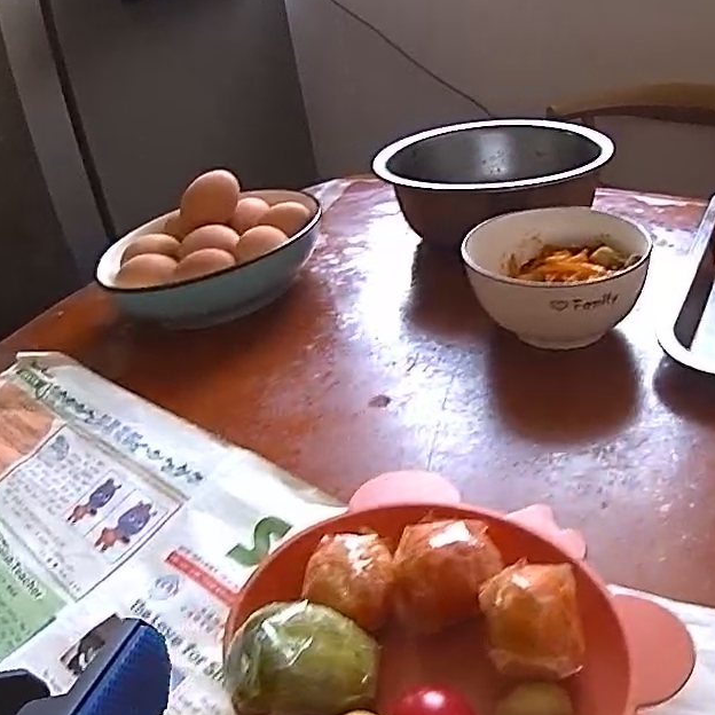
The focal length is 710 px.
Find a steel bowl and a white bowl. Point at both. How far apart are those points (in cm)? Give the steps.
Steel bowl: at (466, 166), depth ≈ 59.2 cm
White bowl: at (550, 315), depth ≈ 38.2 cm
Offset in the image plane ≈ 17.8 cm
Depth offset = 59.2 − 38.2 = 21.0 cm
Distance = √(offset in the image plane² + depth offset²) = √(17.8² + 21.0²) = 27.5 cm
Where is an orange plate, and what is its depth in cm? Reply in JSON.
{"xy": [638, 652], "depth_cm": 22.7}
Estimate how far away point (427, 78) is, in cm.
115.3
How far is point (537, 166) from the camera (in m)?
0.58
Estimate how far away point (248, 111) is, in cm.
108.2
